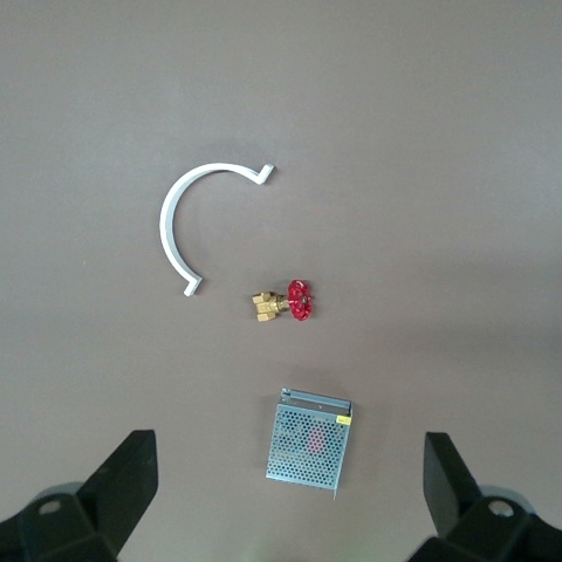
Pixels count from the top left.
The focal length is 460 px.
Input: Which way is the red-handled brass valve at x=269, y=303, left or right of the gripper jaws?
Output: left
Input: find the forward offset of the red-handled brass valve at x=269, y=303 from the fingertips along the tool axis
Measure in cm.
Output: 42.3
Input: In the gripper frame, how far must I translate up or down so I'm aligned with the red-handled brass valve at x=269, y=303? Measure in cm.
Output: 0.2 up
